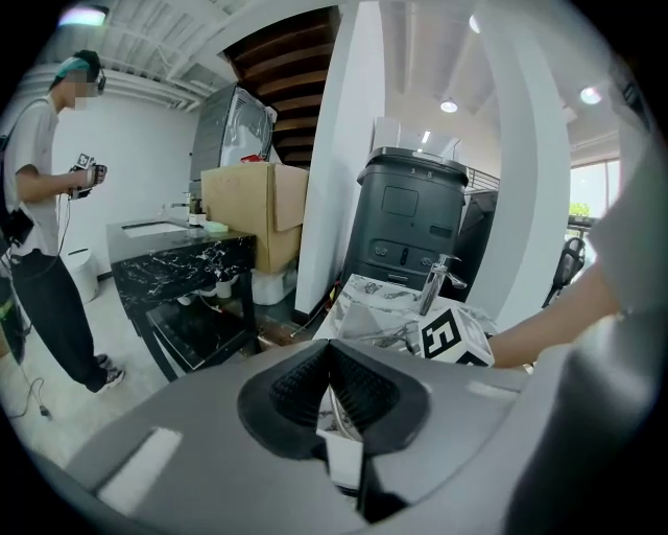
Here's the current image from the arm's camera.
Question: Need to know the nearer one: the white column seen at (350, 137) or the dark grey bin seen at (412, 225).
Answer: The dark grey bin.

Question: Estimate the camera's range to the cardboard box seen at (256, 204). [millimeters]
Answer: 566 mm.

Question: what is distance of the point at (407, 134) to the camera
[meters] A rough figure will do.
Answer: 1.37 m.

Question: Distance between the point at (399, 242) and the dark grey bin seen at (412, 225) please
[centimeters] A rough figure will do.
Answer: 11 cm.

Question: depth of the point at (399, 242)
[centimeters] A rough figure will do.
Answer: 72 cm.

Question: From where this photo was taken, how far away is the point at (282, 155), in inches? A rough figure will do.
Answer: 92 in.

